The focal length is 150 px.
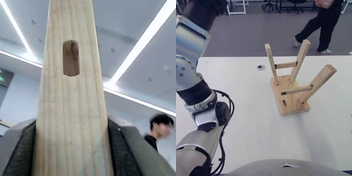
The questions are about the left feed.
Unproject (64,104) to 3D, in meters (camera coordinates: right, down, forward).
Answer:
(-0.014, 0.010, 0.089)

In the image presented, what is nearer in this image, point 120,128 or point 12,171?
point 12,171

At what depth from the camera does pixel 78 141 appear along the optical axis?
79 mm

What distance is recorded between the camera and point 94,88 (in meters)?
0.097

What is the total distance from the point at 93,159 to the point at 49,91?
4.9 cm

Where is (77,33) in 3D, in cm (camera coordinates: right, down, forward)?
(-0.8, -4.0, 11.5)

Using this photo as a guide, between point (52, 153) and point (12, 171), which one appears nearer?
point (12, 171)

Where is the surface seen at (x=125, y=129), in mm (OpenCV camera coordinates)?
(19, 21, 75)

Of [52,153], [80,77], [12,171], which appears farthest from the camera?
[80,77]

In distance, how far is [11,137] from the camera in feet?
0.215

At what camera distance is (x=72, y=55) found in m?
0.114

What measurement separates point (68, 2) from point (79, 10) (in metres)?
0.013

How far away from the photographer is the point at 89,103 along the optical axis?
9.1cm

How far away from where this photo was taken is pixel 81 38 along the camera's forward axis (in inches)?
4.48

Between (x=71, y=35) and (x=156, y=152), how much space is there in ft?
0.307

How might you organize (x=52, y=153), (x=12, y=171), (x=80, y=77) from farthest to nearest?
(x=80, y=77)
(x=52, y=153)
(x=12, y=171)

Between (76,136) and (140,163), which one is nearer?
(140,163)

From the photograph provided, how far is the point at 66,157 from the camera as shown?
0.241ft

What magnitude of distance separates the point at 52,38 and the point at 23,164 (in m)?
0.087

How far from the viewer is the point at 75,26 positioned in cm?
11.8

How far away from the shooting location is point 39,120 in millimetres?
83

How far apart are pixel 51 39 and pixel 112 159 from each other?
0.299ft
